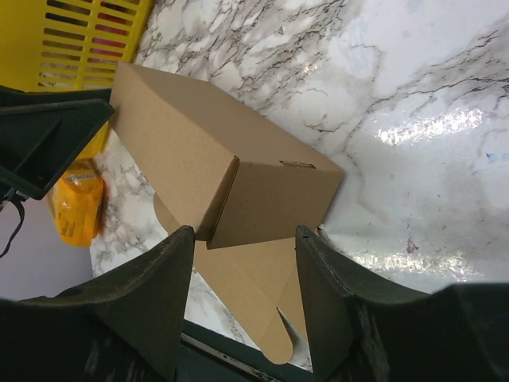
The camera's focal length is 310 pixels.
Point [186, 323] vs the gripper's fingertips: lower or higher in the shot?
Point [186, 323] is lower in the shot.
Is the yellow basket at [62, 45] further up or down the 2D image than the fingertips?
In the 2D image, the yellow basket at [62, 45] appears further up.
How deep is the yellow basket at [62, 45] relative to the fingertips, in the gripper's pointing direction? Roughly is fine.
Around 28 centimeters forward.
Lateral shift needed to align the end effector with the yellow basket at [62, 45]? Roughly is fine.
Probably 22 centimeters left.
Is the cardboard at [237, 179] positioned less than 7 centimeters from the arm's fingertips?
Yes
